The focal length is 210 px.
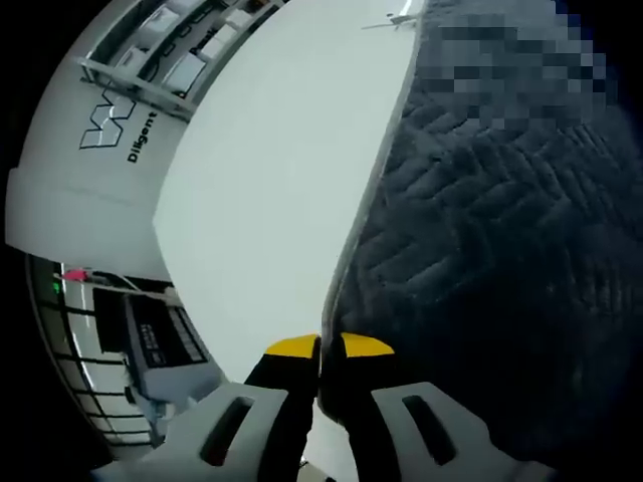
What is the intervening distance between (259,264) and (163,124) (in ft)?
7.795

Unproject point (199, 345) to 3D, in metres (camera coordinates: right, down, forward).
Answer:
(-1.101, 0.927, 1.460)

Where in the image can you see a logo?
[111,130]

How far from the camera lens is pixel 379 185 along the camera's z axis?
124 millimetres

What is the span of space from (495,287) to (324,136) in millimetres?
164

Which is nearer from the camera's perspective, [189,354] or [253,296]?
[253,296]

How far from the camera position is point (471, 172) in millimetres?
94

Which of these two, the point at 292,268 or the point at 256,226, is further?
the point at 256,226

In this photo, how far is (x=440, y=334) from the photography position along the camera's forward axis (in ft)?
0.298

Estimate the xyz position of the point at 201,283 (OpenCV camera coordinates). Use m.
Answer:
(-0.161, 0.057, 0.240)

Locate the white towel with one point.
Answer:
(272, 171)

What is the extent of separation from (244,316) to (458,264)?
179 mm

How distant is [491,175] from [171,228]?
49.8cm

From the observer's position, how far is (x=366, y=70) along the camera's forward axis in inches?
5.99

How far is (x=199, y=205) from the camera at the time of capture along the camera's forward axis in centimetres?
28.2

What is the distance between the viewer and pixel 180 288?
0.935ft

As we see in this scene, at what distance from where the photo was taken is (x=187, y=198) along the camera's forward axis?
327 mm

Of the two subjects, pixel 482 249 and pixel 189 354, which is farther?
pixel 189 354

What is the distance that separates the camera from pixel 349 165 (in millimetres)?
146
